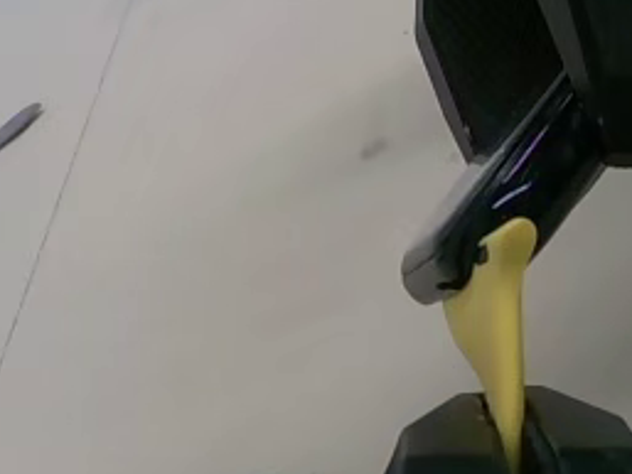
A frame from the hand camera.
Q: Work out how far the spot at pixel column 443, row 42 is from the camera's viewpoint.
Options: 20.7cm | 13.7cm
A: 13.7cm
Q: The spot at pixel column 443, row 438 is how far from the camera?
Options: 17.4cm | 8.1cm | 37.5cm | 3.7cm
A: 8.1cm
Q: So how far away from us is the spot at pixel column 60, row 173 in this picture?
Options: 11.8cm | 43.8cm | 22.7cm
A: 43.8cm
Q: How far off is the spot at pixel column 242, row 313 from whoever took this picture?
Options: 56.9cm | 13.9cm | 28.1cm
A: 28.1cm
Q: How far is the spot at pixel column 488, row 423 from where the picture was taken?
Options: 8.6cm | 15.0cm
A: 8.6cm
